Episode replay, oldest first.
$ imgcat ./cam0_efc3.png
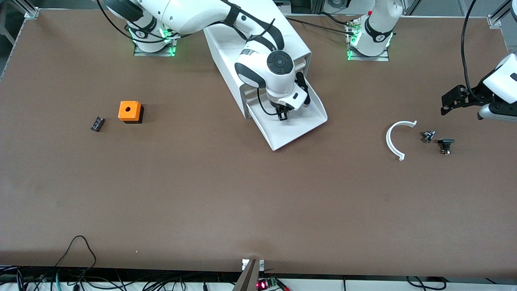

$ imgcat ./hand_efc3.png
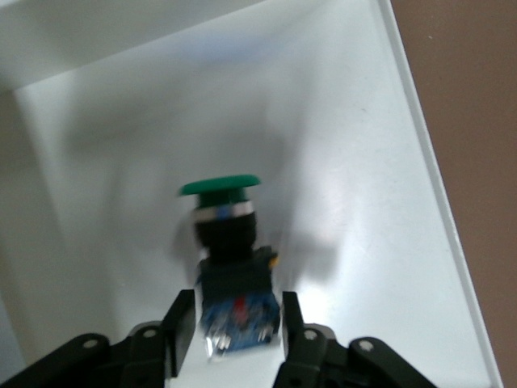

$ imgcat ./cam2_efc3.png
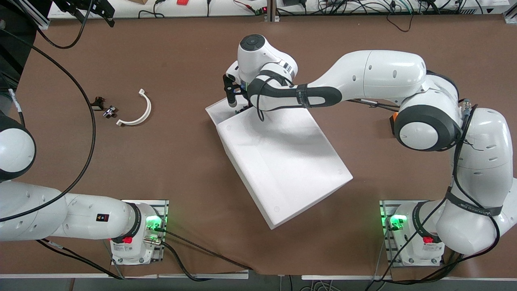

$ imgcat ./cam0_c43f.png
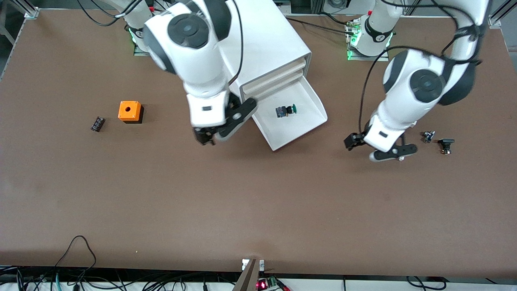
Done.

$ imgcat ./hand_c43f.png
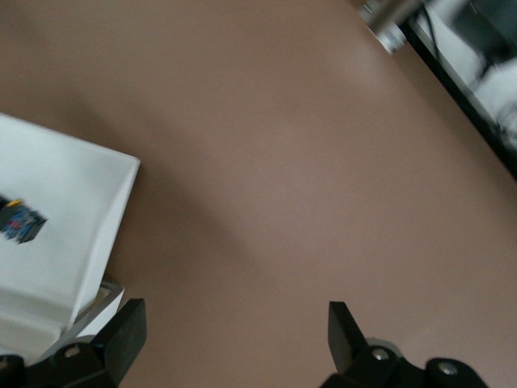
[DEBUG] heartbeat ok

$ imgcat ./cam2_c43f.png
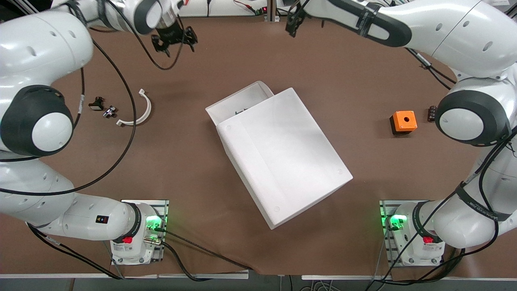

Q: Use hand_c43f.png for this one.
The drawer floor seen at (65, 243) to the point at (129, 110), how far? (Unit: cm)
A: About 21.0 cm
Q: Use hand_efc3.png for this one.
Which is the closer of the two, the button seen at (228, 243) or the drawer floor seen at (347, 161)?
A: The button
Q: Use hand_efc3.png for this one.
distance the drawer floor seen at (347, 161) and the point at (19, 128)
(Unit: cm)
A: About 19.7 cm
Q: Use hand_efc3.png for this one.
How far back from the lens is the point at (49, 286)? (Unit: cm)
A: About 18.8 cm
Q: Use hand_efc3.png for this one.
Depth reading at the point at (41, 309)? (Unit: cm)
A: About 18.8 cm
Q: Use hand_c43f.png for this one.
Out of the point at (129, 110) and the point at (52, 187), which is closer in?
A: The point at (52, 187)
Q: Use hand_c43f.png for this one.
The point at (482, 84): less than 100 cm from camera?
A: Yes
